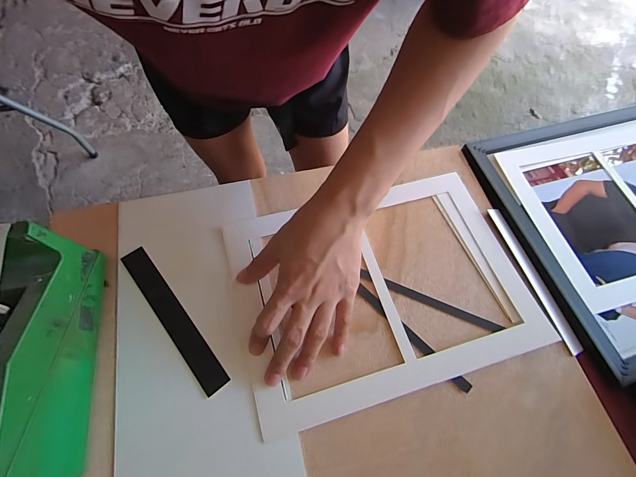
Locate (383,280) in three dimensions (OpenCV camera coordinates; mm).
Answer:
(72, 46, 345)

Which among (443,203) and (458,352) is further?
(443,203)

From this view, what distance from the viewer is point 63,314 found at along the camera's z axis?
0.868 feet

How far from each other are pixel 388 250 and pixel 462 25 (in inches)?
8.57

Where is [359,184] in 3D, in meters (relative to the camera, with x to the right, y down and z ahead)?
(0.037, -0.048, 0.280)

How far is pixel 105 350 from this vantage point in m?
0.300

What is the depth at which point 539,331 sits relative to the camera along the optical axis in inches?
12.89

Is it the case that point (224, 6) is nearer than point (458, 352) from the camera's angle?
Yes

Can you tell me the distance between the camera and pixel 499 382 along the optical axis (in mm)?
307

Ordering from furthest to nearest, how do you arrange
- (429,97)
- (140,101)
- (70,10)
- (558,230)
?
(70,10) → (140,101) → (558,230) → (429,97)

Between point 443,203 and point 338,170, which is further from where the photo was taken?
point 443,203

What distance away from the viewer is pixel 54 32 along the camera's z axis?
5.668 feet

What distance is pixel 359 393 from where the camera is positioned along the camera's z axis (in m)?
0.298

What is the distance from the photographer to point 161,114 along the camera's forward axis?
145.0 cm

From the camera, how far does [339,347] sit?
30.6cm

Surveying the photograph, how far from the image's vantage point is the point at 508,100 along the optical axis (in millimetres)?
1590

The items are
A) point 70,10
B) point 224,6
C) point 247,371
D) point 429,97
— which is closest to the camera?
point 224,6

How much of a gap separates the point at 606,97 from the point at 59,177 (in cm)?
261.0

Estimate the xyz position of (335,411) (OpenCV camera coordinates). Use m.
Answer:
(0.016, 0.161, 0.292)

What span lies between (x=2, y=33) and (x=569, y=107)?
9.890ft

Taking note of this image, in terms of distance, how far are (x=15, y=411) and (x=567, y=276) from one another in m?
0.512

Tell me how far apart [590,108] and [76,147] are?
8.006ft
